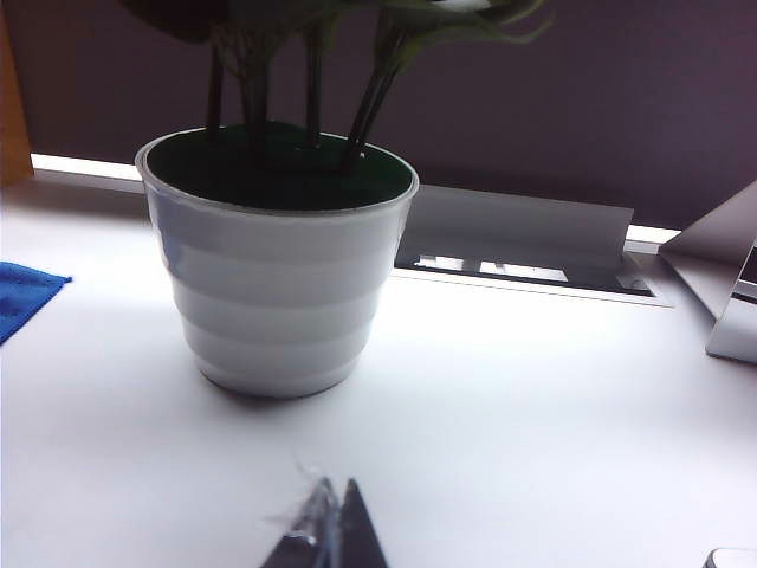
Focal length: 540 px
In the pointing direction, the distance still to close between the jaws and the blue cloth seen at (27, 289) is 29.4 cm.
The straight-line distance between the gripper tips and the white plant pot seen at (277, 289) is 20.1 cm.
Relative to the gripper, the blue cloth seen at (27, 289) is on the left.
